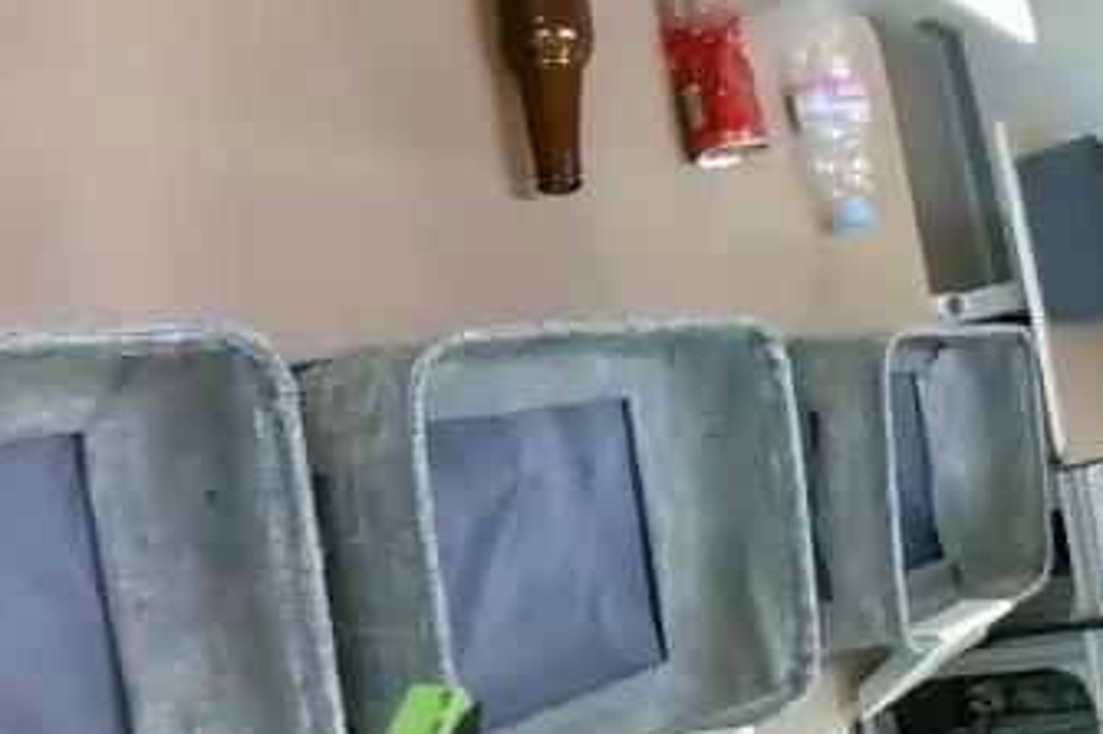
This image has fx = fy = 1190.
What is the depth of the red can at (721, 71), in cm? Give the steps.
Actual span ≈ 5.5 cm
Edges: (673, 82), (750, 65)
Apparent span = √((750 - 673)² + (82 - 65)²) = 79 px
Distance = focal length · actual span / apparent span = 1190 · 5.5 / 79 = 82.8 cm
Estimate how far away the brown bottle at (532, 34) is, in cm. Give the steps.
Actual span ≈ 5.3 cm
Edges: (498, 37), (590, 31)
Apparent span = √((590 - 498)² + (37 - 31)²) = 92 px
Distance = focal length · actual span / apparent span = 1190 · 5.3 / 92 = 68.6 cm
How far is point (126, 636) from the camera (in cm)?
41.9
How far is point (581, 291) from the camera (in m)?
0.696
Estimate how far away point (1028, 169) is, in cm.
192.0
